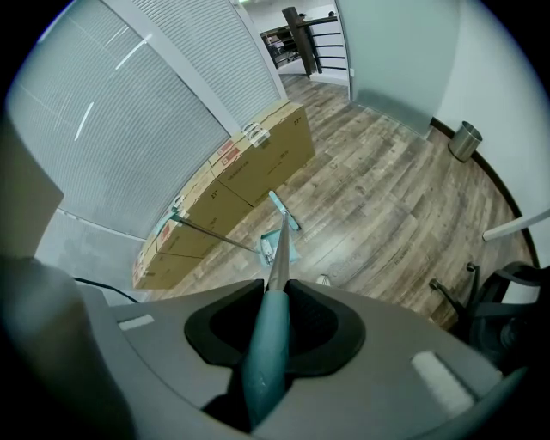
Distance from point (293, 149) to the dustpan seen at (273, 238)?
[A] 64.4 centimetres [B] 137.0 centimetres [C] 30.3 centimetres [D] 14.3 centimetres
[A]
Distance from point (220, 104) to point (373, 242)?
[A] 565.8 centimetres [B] 124.3 centimetres [C] 1207.2 centimetres [D] 265.2 centimetres
[B]
Distance from point (369, 194) to point (185, 156)?
[A] 126.2 centimetres [B] 80.6 centimetres
[A]
Distance from point (296, 259) to point (300, 157)?
[A] 75.0 centimetres [B] 251.5 centimetres [C] 137.4 centimetres
[A]
So how far away from us is point (293, 149) in this picture?
[A] 55.3 centimetres [B] 85.1 centimetres
[B]
What depth does the camera see the dustpan seen at (273, 238) at?
[A] 90.7 centimetres [B] 41.8 centimetres
[A]
Which is further into the scene, point (296, 259) or point (300, 157)?
[A] point (296, 259) [B] point (300, 157)
[B]
